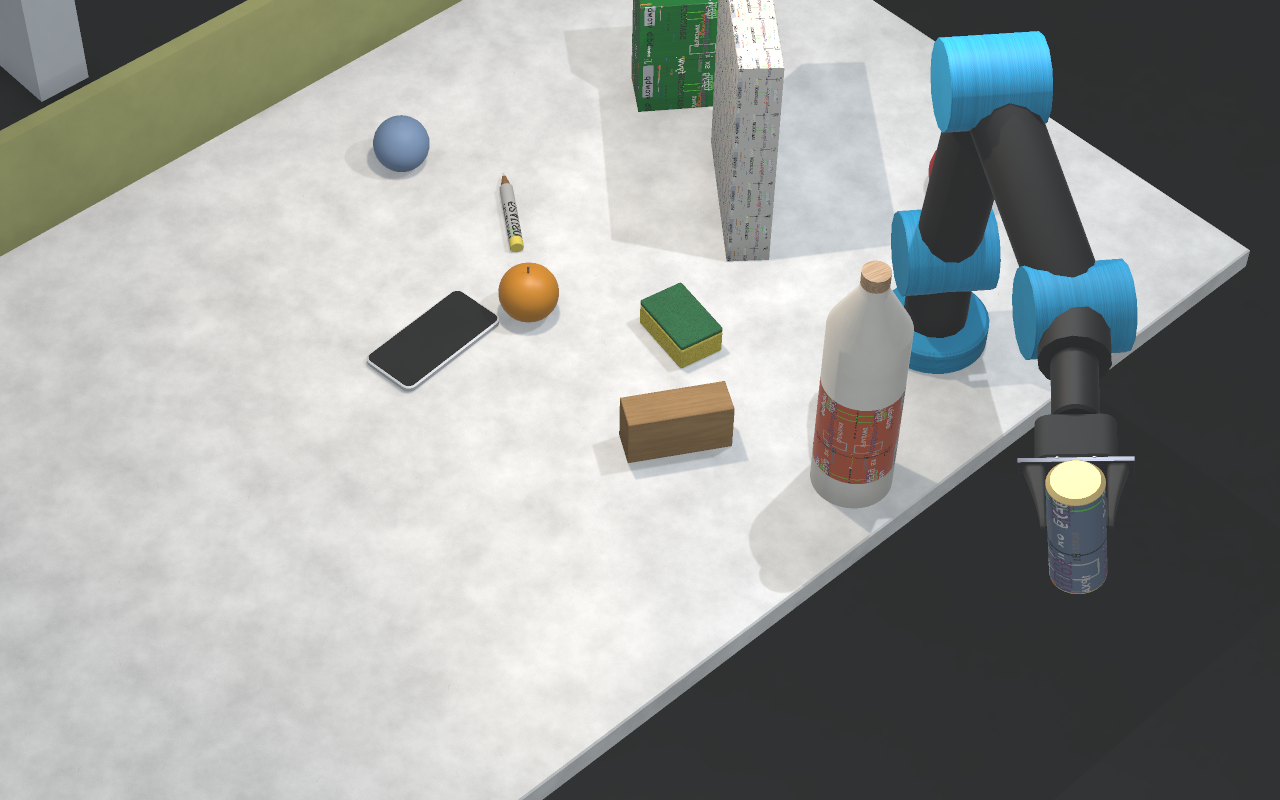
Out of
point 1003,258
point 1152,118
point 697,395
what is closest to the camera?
point 697,395

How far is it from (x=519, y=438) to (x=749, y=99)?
442 mm

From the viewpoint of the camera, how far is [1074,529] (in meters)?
2.280

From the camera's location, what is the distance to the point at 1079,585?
2.337m

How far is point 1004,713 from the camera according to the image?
11.027 ft

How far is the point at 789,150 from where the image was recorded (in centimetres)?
307.5

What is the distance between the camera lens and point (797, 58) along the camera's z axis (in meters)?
3.188

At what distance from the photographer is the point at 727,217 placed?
2915 millimetres

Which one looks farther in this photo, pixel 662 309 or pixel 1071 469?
pixel 662 309

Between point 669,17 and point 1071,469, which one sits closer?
point 1071,469

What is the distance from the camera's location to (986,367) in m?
2.845

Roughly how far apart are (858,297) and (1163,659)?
112.0 cm

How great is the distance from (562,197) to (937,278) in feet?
1.657

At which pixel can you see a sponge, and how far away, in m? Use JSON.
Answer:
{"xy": [681, 325], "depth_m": 2.828}

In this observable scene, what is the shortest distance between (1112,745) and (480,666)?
1108 mm

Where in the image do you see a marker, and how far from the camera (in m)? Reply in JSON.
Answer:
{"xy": [511, 215], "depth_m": 2.968}

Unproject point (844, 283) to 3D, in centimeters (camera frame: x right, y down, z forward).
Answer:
(23.4, -13.3, 292.8)

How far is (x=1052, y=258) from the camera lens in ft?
8.107

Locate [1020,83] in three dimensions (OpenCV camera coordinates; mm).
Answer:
(367, -305, 2468)
